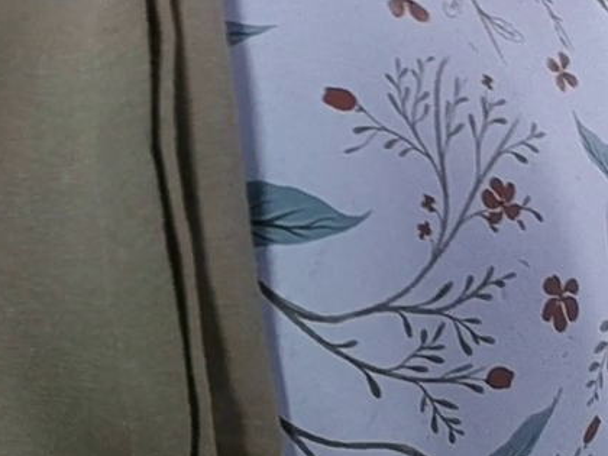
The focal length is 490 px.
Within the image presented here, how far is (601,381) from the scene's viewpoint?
13.3cm

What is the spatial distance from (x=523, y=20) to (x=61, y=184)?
0.130 metres

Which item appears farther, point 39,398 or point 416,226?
point 416,226

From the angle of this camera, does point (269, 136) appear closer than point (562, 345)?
Yes

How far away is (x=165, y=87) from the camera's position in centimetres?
8.7

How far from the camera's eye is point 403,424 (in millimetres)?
113

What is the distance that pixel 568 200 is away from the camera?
130 mm

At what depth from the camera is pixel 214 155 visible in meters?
0.090

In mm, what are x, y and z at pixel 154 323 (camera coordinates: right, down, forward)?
(-27, 17, 86)

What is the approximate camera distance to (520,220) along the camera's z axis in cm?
12.4

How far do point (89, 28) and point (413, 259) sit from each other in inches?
3.44

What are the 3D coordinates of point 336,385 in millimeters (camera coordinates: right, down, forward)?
(8, 36, 108)

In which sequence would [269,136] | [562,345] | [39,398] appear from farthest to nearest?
[562,345] > [269,136] > [39,398]

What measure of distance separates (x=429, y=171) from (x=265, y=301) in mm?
50

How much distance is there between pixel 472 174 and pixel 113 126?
8.5 cm

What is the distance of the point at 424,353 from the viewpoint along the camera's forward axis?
0.115m

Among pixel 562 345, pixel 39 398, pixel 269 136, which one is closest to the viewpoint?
pixel 39 398

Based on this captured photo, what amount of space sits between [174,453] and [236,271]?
0.038 m

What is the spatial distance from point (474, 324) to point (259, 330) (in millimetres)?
57

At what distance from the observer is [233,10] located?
105 mm

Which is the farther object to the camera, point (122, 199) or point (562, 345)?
point (562, 345)

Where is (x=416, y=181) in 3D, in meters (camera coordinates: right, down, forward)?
(0.027, -0.011, 0.116)

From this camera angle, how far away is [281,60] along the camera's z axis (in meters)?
0.107
